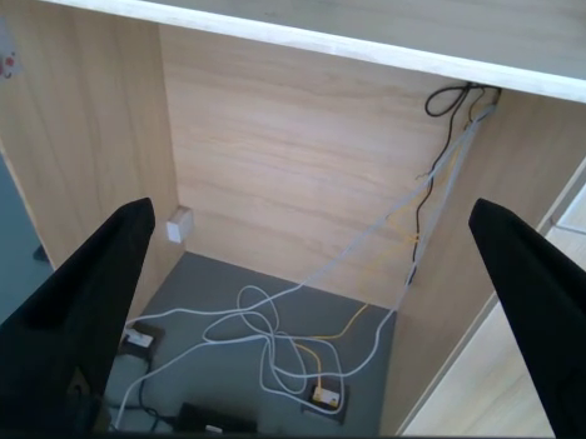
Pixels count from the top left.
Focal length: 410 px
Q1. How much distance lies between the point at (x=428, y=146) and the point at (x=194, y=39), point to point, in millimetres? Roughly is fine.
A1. 554 mm

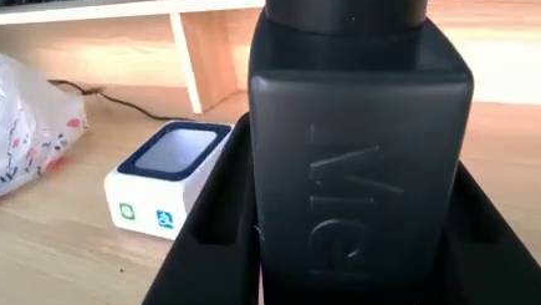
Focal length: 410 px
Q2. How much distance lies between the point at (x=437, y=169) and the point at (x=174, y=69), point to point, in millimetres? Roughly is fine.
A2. 762 mm

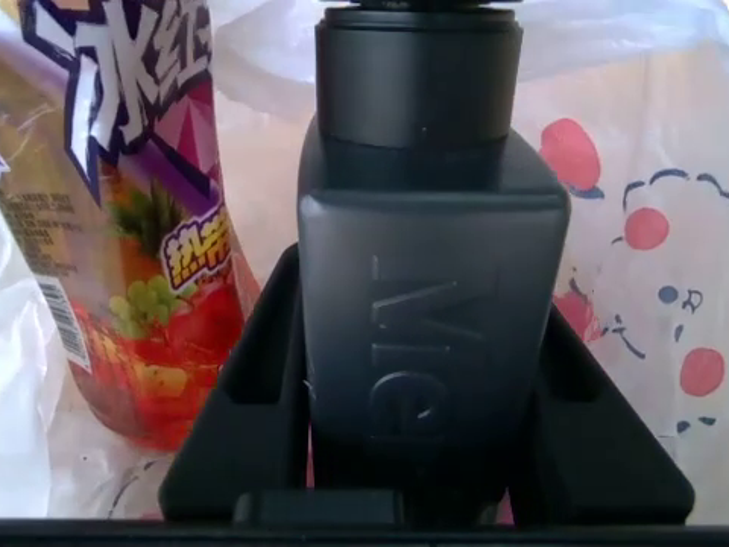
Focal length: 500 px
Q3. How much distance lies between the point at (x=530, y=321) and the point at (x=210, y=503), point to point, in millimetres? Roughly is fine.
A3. 49 mm

